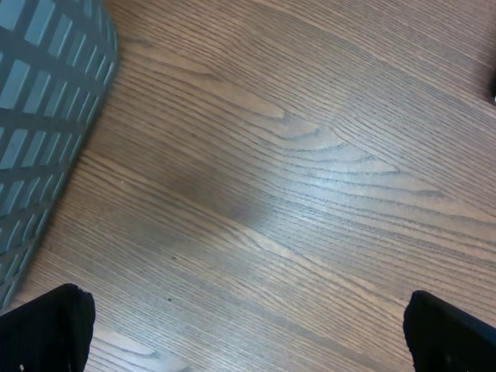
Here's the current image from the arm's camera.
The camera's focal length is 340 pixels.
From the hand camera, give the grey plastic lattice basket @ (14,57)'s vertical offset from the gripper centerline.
Up by 5.7 centimeters

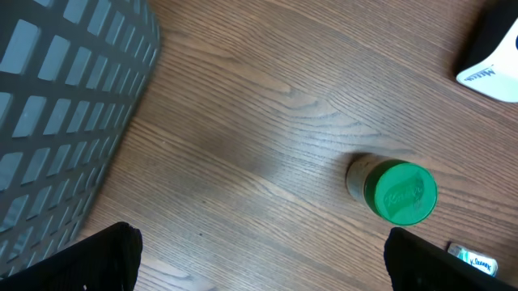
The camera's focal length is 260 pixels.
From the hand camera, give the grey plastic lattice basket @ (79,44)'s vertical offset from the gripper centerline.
Up by 5.7 centimeters

